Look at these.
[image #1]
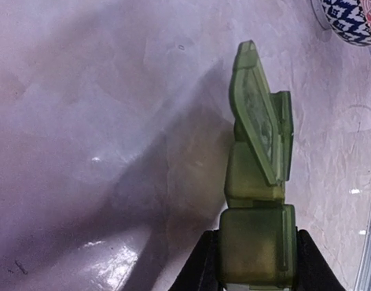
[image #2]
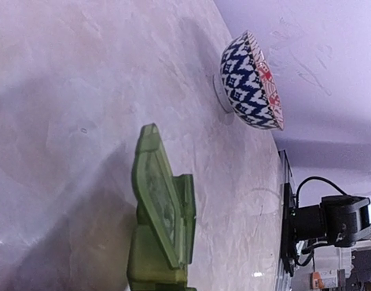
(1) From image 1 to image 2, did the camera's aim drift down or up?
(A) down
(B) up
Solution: (B) up
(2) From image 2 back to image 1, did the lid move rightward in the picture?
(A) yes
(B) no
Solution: (A) yes
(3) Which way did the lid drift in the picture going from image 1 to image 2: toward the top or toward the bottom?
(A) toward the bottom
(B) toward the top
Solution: (A) toward the bottom
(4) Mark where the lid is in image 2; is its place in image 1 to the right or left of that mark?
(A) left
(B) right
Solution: (B) right
